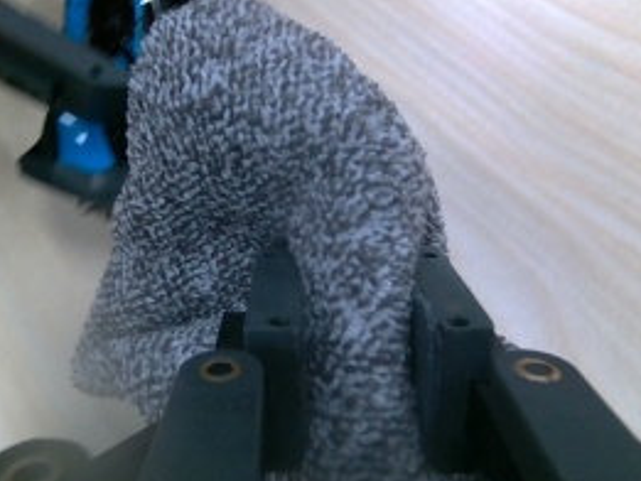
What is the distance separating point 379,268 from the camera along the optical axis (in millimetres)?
76

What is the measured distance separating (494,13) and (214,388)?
0.185m

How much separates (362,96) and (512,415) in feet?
0.158

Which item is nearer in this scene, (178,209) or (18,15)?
(178,209)

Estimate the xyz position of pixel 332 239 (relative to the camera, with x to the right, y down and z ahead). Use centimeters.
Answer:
(0.2, 0.0, 7.9)

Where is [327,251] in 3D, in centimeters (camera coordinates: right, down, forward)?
(0.1, 0.2, 7.9)

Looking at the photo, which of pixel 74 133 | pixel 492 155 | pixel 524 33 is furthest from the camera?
pixel 524 33

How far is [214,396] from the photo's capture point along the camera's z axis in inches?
2.36

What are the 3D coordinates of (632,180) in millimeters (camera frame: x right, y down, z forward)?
(94, -18, 165)

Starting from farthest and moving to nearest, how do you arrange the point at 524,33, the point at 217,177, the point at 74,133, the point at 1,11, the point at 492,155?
the point at 524,33 → the point at 492,155 → the point at 74,133 → the point at 1,11 → the point at 217,177

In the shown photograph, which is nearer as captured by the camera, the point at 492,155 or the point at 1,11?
the point at 1,11

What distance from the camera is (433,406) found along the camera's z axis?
0.226 feet

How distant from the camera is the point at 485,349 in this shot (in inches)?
2.69

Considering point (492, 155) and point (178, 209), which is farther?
point (492, 155)

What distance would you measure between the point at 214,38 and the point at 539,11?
15.7 centimetres

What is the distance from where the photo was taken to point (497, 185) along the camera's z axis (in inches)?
6.59

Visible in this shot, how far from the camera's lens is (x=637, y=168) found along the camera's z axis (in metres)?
0.167

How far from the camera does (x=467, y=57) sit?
190mm

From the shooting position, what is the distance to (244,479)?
0.160 ft

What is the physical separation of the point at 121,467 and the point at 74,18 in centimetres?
16.2

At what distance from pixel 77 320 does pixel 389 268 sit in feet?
0.386

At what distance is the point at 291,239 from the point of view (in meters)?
0.084

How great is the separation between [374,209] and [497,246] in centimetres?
9.2
